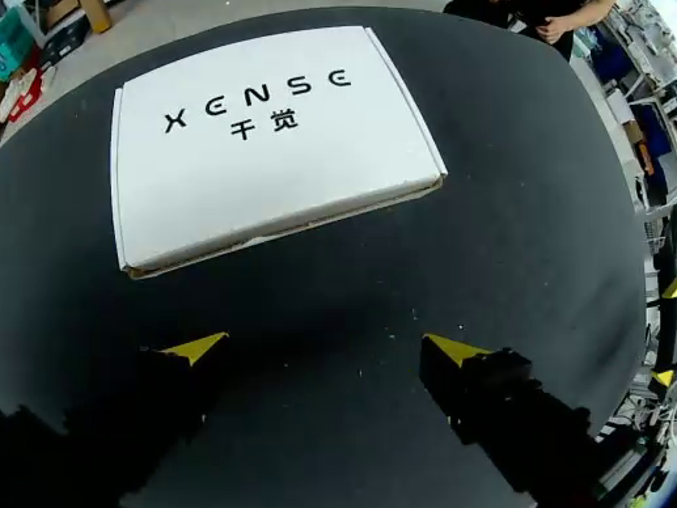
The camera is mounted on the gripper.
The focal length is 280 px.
What's the depth of pixel (290, 126) in this frame (cm)? Digits only.
13.5
Which one is more distant from the lens: pixel (393, 81) or pixel (541, 106)?
pixel (541, 106)
Depth of the white box at (274, 140) from the viewer (cm)? Digits only.
13.3
